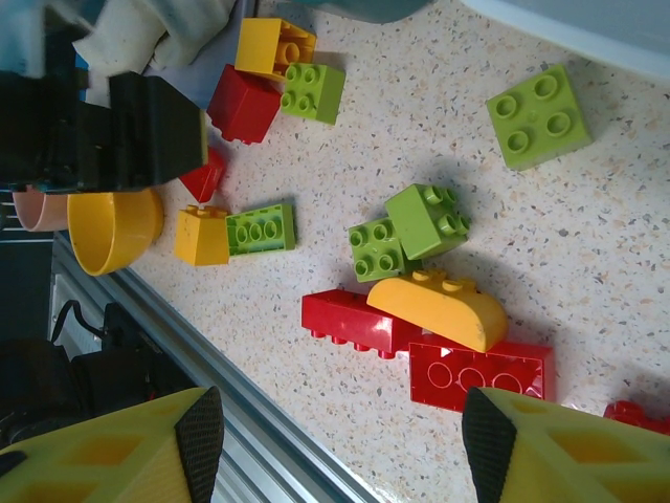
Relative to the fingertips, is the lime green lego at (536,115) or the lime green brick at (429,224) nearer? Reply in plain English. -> Should be the lime green brick.
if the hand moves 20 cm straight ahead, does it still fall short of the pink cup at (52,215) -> Yes
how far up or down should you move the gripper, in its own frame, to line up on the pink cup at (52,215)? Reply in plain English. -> The gripper's vertical error to the pink cup at (52,215), expressed in its own frame, is 7.1 cm down.
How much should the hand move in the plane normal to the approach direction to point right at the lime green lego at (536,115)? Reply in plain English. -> The gripper should go 8.0 cm to the right and 5.0 cm up.
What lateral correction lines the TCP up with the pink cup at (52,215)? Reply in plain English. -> It comes to 28.7 cm to the left.
